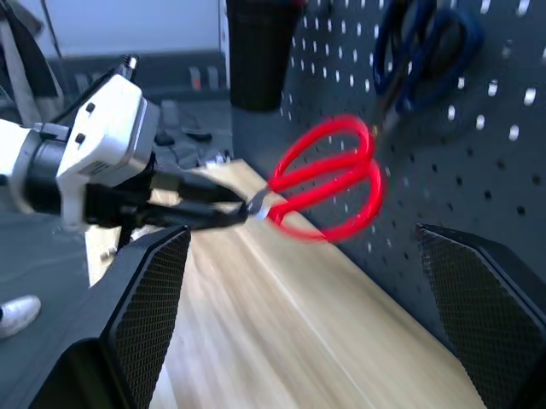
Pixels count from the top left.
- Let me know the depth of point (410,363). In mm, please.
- Roughly 295mm
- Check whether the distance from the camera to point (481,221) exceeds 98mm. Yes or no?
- Yes
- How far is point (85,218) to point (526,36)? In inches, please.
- Roughly 11.1in
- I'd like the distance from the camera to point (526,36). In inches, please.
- Roughly 7.6in
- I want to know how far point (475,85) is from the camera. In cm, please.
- Roughly 22.4cm
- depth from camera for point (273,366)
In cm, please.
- Roughly 29.5cm
